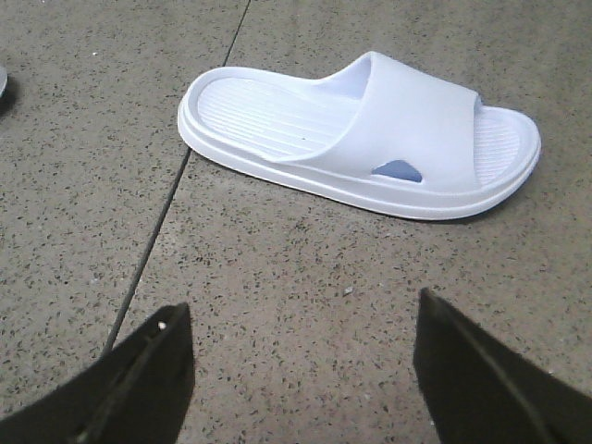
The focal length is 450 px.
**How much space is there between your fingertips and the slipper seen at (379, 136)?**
about 0.180 meters

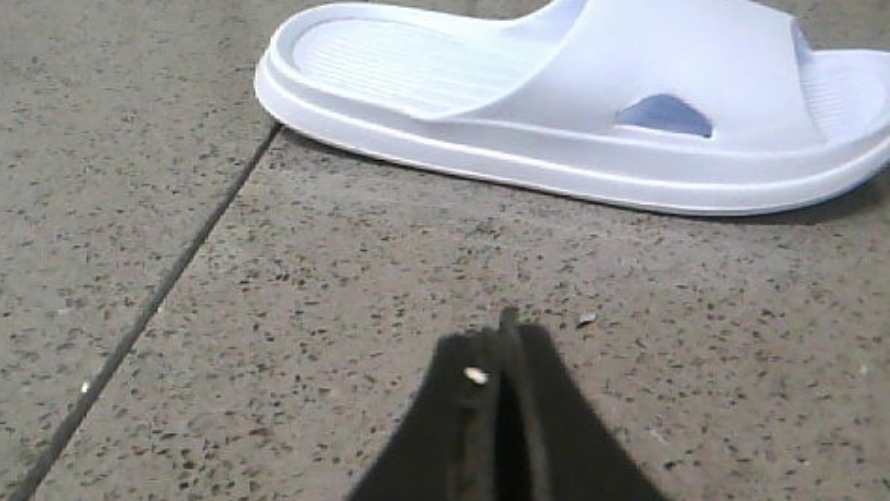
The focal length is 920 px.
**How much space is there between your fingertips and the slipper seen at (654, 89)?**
about 0.198 meters

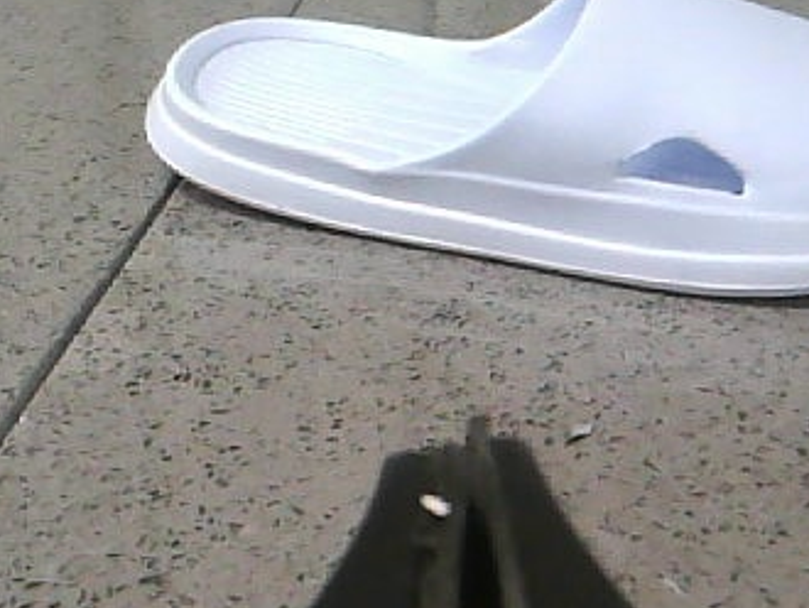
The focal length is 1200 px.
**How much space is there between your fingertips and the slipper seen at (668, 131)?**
about 0.198 meters

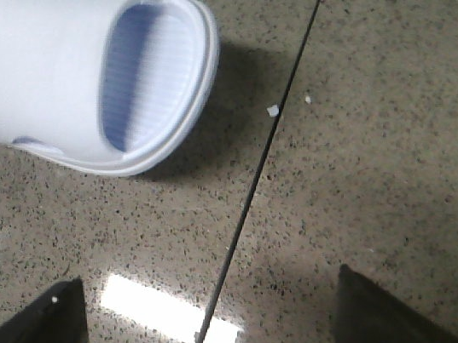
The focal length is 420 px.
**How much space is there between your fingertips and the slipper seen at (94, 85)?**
about 0.137 meters

